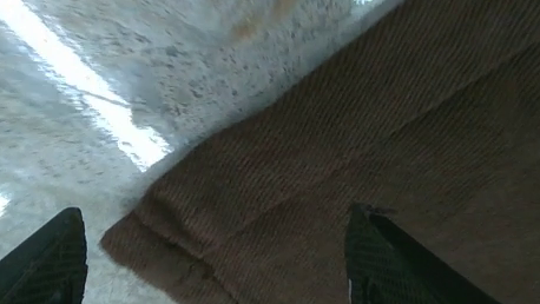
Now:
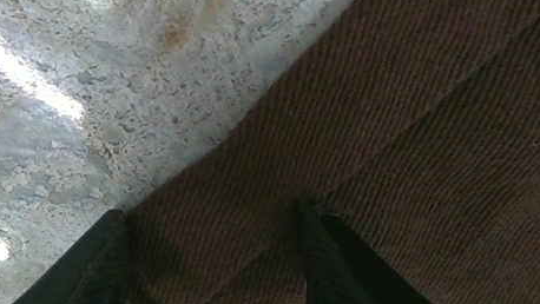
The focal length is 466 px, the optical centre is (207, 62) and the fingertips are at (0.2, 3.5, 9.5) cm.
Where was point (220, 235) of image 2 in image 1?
[251, 182]
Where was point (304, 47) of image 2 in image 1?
[343, 45]
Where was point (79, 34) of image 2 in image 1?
[173, 17]
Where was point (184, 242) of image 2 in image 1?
[222, 184]
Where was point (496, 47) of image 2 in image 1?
[491, 66]
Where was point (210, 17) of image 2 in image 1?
[276, 17]
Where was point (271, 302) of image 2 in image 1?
[281, 241]
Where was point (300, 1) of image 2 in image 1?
[346, 15]
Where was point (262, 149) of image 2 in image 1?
[298, 117]
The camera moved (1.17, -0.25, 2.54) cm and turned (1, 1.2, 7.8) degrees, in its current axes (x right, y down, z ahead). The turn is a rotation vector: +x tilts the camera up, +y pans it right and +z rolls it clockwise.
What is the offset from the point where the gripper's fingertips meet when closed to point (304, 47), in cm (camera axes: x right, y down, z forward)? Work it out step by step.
In image 1: (343, 45)
Lens distortion: small
With the camera's turn undone = (343, 45) rotated by (-1, -1.2, -7.8) degrees = (329, 36)
Shift in x = 329 − 304 = 25 px
Pixels from centre = 329 − 207 = 122 px
Depth = (focal length × move right − pixels from centre × move ahead) / shift = (466 × 1.17 − 122 × 2.54) / 25 = (545.22 − 309.88) / 25 = 235.34 / 25 = 9.4 cm
Right of the camera = (x − centre x) × depth / focal length = (304 − 207) × 9.4 / 466 = 2.0 cm
Down from the camera = (y − centre y) × depth / focal length = (47 − 62) × 9.4 / 466 = -0.3 cm
From the fingertips = (right, down, depth) − fingertips = (2.0, -0.3, 9.4) − (0.2, 3.5, 9.5) = (1.8, -3.8, -0.1) cm
If I closed now, would that point be between the fingertips? no
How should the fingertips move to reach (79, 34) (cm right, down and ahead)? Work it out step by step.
In image 1: (173, 17)
Lens distortion: small
With the camera's turn undone = (173, 17) rotated by (-1, -1.2, -7.8) degrees = (158, 31)
Shift in x = 158 − 79 = 79 px
Pixels from centre = 158 − 207 = -49 px
Depth = (focal length × move right − pixels from centre × move ahead) / shift = (466 × 1.17 − (-49) × 2.54) / 79 = (545.22 − (-124.46)) / 79 = 669.68 / 79 = 8.5 cm
Right of the camera = (x − centre x) × depth / focal length = (79 − 207) × 8.5 / 466 = -2.3 cm
Down from the camera = (y − centre y) × depth / focal length = (34 − 62) × 8.5 / 466 = -0.5 cm
From the fingertips = (right, down, depth) − fingertips = (-2.3, -0.5, 8.5) − (0.2, 3.5, 9.5) = (-2.5, -4.0, -1.0) cm
If I closed now, would that point be between the fingertips? no
